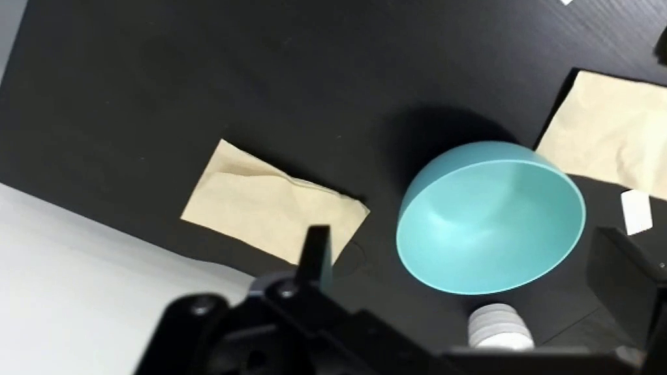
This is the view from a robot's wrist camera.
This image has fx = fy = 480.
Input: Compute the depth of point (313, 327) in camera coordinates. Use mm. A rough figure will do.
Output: 97 mm
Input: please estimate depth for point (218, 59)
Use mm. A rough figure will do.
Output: 394 mm
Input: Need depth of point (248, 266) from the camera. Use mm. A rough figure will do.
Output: 554 mm
